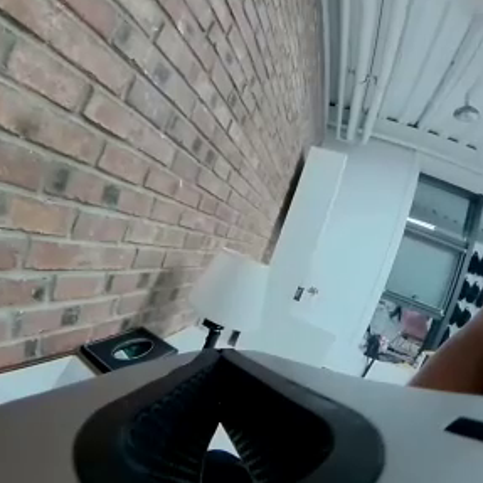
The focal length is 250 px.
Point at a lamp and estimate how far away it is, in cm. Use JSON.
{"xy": [228, 293], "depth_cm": 60.7}
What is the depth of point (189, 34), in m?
0.44
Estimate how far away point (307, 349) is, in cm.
154.5
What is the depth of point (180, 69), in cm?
46.2
